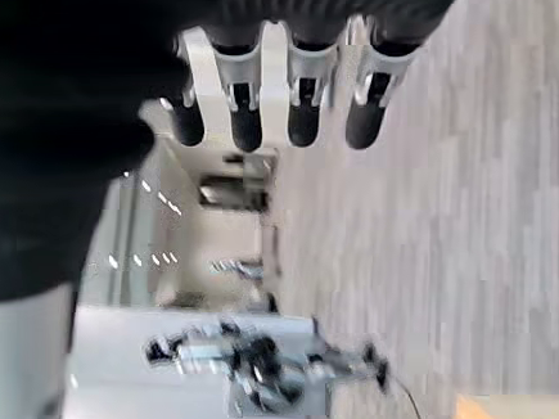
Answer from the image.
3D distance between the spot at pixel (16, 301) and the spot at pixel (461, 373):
1.581 metres
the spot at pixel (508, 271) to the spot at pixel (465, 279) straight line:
0.210 metres
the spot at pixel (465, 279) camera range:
1.426 metres
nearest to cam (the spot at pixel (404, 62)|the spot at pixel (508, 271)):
the spot at pixel (404, 62)
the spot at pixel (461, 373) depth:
1.423 metres
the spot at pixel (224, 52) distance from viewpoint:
0.156 metres
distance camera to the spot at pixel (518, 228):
1.197 metres
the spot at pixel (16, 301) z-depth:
0.089 metres
